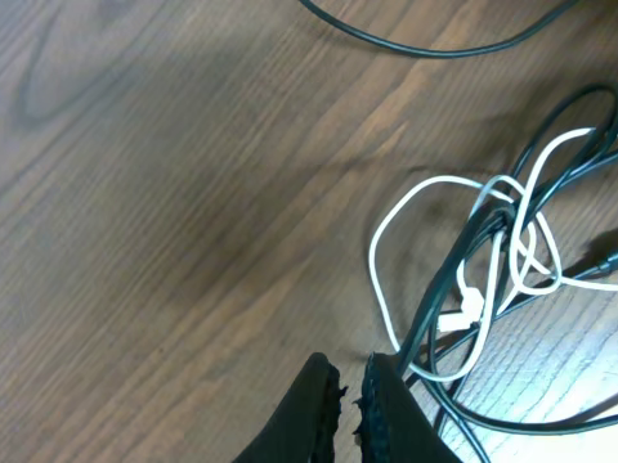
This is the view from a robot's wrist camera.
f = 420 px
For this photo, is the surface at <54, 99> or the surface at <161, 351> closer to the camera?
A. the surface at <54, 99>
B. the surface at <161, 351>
B.
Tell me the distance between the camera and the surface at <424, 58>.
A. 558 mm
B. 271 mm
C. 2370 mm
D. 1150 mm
B.
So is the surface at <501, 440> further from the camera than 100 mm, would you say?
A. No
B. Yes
B.
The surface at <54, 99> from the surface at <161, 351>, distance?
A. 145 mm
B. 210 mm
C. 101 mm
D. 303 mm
B.
